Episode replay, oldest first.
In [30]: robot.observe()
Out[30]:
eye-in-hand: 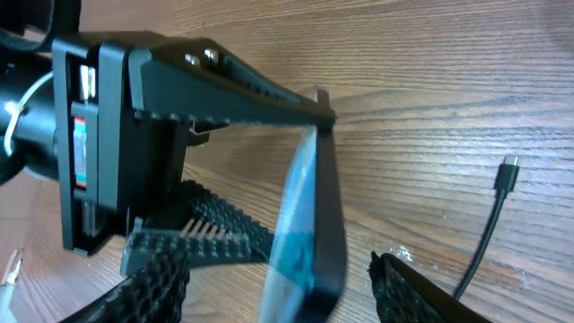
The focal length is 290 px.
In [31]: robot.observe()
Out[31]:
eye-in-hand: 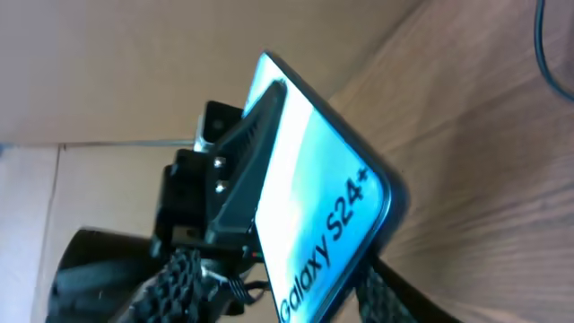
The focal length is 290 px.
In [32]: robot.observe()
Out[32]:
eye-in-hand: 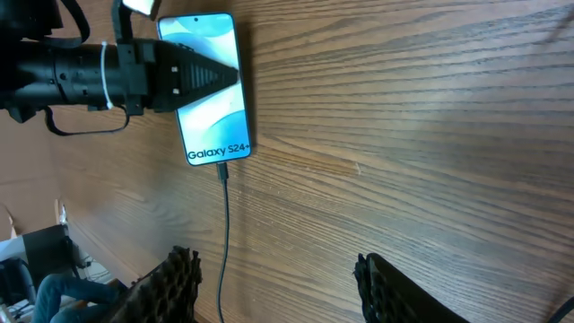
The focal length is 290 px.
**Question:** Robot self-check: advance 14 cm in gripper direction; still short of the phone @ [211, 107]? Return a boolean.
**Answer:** true

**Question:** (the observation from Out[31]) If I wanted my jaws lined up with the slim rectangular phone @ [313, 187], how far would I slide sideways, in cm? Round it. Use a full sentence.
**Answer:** The arm's lateral step to align the jaws with the slim rectangular phone @ [313, 187] is 1 cm to the right.

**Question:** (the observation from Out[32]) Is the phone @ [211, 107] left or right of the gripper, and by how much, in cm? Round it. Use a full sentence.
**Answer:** The off-center distance of the phone @ [211, 107] from the gripper centerline is 8 cm to the left.

